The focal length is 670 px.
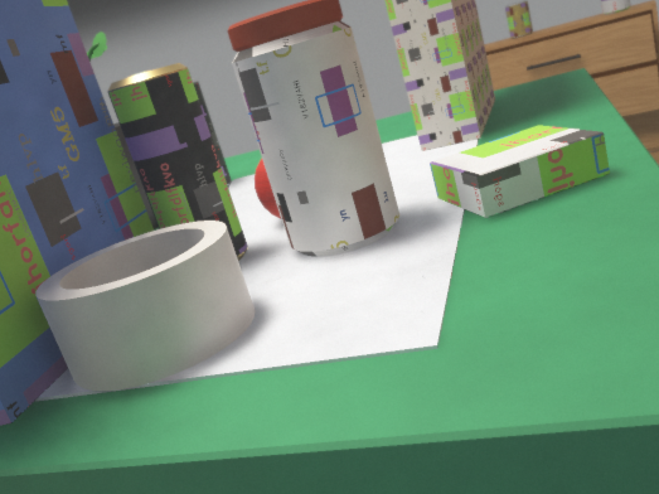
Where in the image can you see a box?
(519, 168)

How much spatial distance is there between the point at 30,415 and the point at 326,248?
0.602ft

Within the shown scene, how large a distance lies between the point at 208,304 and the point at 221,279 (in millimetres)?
15

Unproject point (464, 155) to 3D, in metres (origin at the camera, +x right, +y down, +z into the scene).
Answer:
(0.089, -0.060, 0.446)

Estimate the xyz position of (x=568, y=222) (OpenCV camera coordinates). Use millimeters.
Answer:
(126, -13, 358)

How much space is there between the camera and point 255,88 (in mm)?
386

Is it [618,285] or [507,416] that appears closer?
[507,416]

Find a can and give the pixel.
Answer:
[174,150]

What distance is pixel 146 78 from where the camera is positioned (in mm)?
409

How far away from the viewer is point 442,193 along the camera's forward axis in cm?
45.2

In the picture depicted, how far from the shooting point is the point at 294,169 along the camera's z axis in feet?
1.29

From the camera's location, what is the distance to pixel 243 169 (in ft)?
2.80

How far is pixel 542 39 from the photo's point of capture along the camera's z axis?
2332mm

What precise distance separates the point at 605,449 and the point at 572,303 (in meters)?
0.08

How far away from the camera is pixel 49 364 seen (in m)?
0.34

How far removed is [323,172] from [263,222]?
6.46 inches

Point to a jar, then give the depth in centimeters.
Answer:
[315,126], 38.3 centimeters

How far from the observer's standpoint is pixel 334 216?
398 mm

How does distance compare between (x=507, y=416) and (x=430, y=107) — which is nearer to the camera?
(x=507, y=416)
